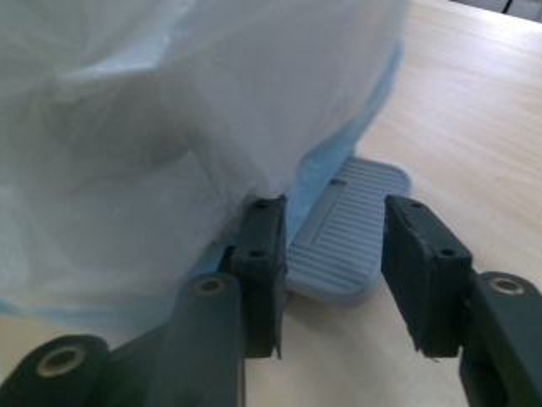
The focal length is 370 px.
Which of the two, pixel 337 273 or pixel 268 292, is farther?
pixel 337 273

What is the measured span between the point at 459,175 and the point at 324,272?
0.323ft

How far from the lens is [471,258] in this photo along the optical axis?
69mm

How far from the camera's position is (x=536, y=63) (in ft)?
0.809

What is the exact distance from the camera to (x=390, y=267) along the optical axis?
0.094 metres

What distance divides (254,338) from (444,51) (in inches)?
11.11

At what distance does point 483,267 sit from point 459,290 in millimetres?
100

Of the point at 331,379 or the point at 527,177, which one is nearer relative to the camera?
the point at 331,379

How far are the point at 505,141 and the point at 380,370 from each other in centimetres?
15.1

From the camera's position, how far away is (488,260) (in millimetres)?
155

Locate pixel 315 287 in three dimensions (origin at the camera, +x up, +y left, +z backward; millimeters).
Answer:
(-34, -18, -147)

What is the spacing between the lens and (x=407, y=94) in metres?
0.246

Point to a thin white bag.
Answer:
[112,128]

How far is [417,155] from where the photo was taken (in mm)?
206

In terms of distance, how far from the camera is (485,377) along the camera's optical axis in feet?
0.208

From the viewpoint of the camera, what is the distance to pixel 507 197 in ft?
0.575

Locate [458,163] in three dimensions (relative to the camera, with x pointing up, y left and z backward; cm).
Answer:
(2.2, -10.4, -19.6)

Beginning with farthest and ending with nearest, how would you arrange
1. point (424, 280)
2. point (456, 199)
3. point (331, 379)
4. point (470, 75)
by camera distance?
point (470, 75) > point (456, 199) > point (331, 379) > point (424, 280)
